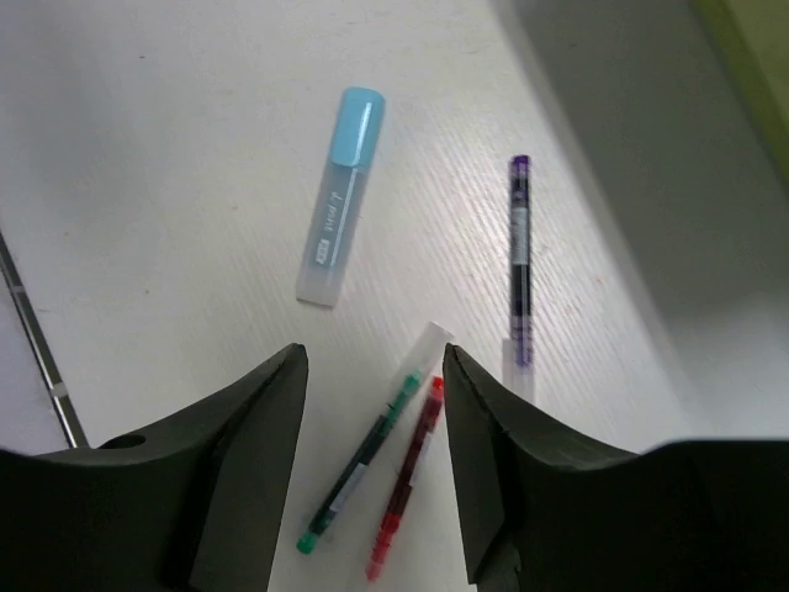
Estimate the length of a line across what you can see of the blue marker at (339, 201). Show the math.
True size ≈ 11.8 cm
Opposite edges: (315, 303), (366, 89)
Apparent size = √((366 - 315)² + (303 - 89)²) = 220 px
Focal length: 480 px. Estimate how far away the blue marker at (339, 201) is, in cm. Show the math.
Distance = focal length · true size / apparent size = 480 · 11.8 / 220 = 25.7 cm
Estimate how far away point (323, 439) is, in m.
0.264
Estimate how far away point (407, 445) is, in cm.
26.0
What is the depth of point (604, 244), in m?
0.256
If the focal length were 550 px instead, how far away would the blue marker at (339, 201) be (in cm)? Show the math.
Distance = focal length · true size / apparent size = 550 · 11.8 / 220 = 29.5 cm
